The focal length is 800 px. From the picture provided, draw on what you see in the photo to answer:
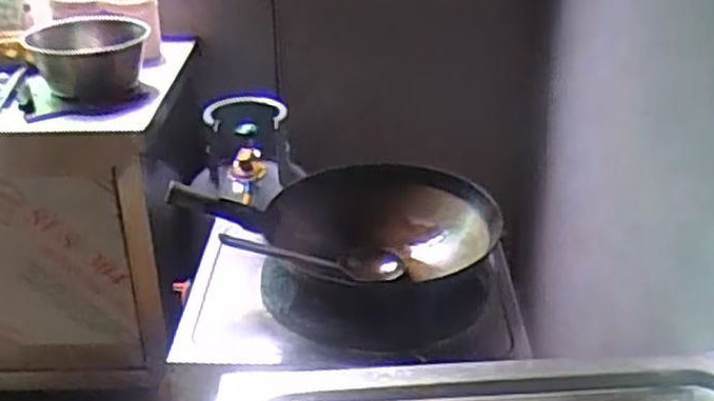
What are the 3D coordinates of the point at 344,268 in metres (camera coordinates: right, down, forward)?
(-0.018, 0.106, 1.230)

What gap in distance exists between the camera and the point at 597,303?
1553 mm

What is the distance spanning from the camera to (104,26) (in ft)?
4.917

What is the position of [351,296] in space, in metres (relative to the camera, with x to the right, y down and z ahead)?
(-0.008, 0.142, 1.172)

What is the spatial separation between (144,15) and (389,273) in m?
0.722

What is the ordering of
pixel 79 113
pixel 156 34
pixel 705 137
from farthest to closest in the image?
pixel 156 34
pixel 79 113
pixel 705 137

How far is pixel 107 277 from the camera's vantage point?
152.9 centimetres

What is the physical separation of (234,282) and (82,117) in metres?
0.408

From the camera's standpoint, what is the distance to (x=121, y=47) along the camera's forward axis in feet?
4.775

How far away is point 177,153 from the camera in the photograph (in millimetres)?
1767

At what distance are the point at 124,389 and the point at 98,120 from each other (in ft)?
2.003

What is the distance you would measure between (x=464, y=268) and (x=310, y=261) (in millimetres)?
227

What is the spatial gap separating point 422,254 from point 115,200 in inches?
22.83

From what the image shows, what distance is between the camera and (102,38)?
1.469m

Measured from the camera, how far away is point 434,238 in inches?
50.03

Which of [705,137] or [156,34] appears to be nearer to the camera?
[705,137]

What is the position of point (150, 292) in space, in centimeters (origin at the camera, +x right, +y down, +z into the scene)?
(-40.1, 17.9, 154.6)

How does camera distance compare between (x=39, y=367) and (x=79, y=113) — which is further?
(x=39, y=367)

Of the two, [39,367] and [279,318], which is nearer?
[279,318]

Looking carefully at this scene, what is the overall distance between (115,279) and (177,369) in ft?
1.574

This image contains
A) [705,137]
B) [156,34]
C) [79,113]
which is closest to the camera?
[705,137]

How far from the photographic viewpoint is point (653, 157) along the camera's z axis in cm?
134.5

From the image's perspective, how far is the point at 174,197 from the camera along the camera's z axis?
47.23 inches
